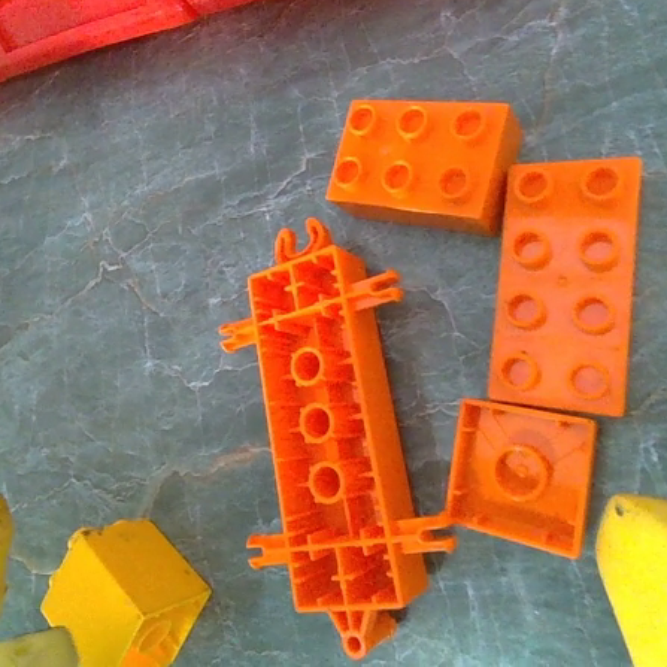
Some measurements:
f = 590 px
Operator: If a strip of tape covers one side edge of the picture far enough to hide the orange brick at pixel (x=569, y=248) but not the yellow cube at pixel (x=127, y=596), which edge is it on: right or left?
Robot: right
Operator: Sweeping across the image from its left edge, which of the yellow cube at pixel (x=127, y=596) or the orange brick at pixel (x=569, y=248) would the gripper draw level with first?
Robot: the yellow cube
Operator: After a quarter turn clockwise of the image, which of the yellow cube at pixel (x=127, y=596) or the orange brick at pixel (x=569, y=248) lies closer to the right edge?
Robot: the orange brick
